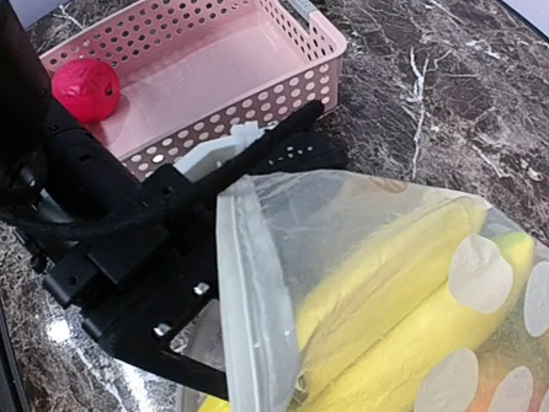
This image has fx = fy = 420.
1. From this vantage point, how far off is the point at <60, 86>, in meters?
0.396 m
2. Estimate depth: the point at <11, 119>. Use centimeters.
13.2 cm
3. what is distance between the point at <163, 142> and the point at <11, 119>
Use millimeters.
204 mm
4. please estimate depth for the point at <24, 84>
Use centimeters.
12.9 cm
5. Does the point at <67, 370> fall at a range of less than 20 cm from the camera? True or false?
false
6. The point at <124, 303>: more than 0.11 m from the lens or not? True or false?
true
